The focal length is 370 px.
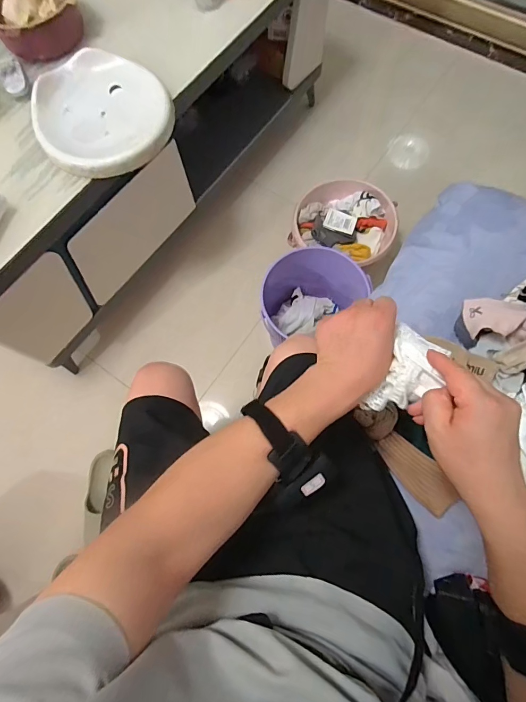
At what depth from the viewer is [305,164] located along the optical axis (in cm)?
133.4

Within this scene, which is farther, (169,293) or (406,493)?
(169,293)

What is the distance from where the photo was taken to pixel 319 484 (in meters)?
0.37

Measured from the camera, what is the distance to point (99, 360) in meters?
1.15

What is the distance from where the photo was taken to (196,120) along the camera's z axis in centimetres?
117.1

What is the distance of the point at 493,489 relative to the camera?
0.29 metres

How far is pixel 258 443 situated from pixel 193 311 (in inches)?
37.21

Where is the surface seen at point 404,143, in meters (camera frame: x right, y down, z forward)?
(0.523, -0.766, 1.350)

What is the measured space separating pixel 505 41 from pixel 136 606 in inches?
80.39

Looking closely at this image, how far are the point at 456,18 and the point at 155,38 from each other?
1.22 m

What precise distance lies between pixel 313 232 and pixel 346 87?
2.619ft

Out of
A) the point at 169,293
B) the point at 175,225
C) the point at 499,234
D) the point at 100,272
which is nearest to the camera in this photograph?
the point at 499,234

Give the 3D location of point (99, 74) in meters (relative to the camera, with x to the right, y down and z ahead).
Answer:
(-0.339, -0.572, 0.757)

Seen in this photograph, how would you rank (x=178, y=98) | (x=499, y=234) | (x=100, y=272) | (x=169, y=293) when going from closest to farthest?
(x=499, y=234)
(x=178, y=98)
(x=100, y=272)
(x=169, y=293)

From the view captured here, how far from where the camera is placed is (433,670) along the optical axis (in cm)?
43.2

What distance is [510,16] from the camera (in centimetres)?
135.6

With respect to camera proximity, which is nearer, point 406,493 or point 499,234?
point 406,493

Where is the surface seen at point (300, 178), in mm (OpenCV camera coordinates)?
(135, -618, 1316)

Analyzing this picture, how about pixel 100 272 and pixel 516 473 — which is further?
pixel 100 272

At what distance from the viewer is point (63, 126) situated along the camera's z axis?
731 mm

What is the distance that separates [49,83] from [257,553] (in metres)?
0.93

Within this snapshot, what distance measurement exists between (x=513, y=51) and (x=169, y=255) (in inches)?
60.28

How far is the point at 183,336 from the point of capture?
1.22 meters
